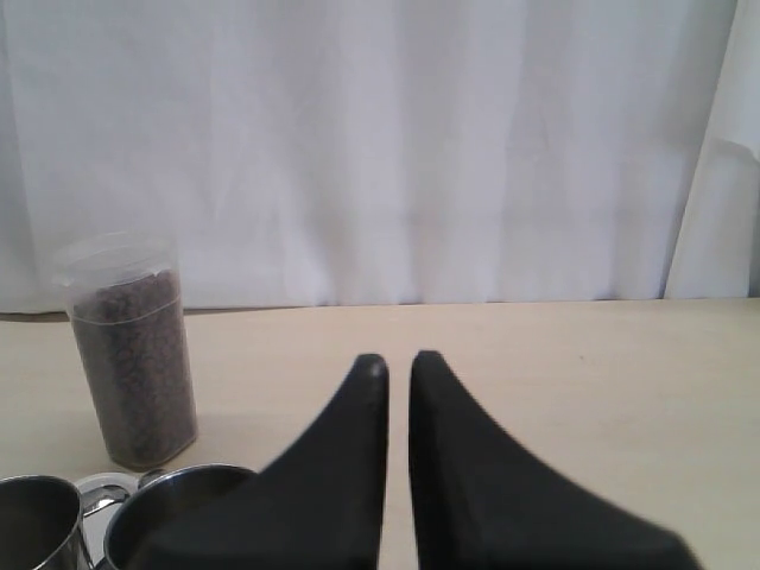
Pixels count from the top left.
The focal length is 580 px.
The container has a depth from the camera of 16.0 in.
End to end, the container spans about 7.2 in.
